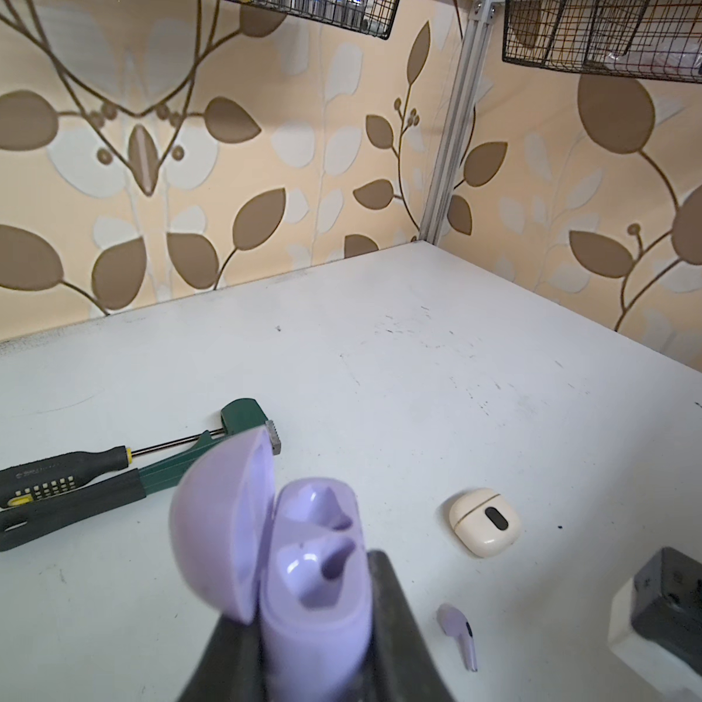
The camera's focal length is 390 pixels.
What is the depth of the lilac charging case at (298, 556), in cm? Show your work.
True size ~ 3.1 cm
Edge pixels: (221, 611), (358, 514)
Apparent size = sqrt((358 - 221)**2 + (611 - 514)**2) = 168 px
Distance from the camera = focal length * true size / apparent size = 390 * 3.1 / 168 = 7.2 cm
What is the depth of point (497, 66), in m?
0.699
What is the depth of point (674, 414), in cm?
45.6
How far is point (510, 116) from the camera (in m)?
0.706
